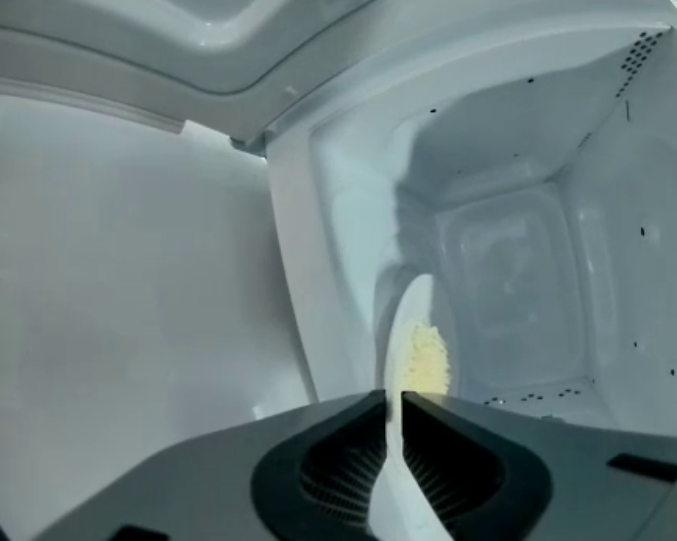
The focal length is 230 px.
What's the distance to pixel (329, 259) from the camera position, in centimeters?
Approximately 10.5 centimeters.
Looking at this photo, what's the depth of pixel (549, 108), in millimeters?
Approximately 96 millimeters.
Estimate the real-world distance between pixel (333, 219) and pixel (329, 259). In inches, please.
Approximately 0.9 inches.
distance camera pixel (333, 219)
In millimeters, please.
Approximately 116 millimeters.
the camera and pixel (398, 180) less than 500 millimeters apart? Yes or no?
Yes.
